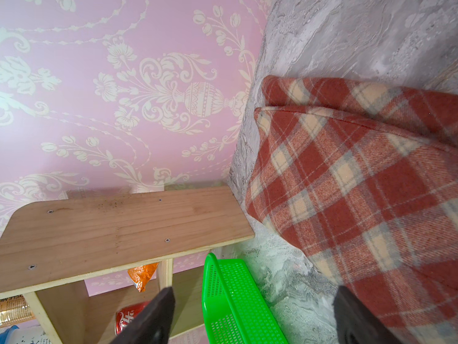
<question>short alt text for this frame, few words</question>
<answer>Plaid fabric, green basket and wooden shelf</answer>
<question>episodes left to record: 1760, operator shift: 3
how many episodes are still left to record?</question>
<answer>There are 1760 episodes left to record.</answer>
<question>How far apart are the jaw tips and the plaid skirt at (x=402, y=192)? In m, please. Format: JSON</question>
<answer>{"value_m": 0.198}</answer>
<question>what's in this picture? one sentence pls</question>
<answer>A wrist camera view, turned sideways, of red and cream plaid fabric on a grey surface, with a bright green plastic basket, a wooden shelf unit and a pink patterned wall.</answer>
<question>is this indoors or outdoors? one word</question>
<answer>Indoors</answer>
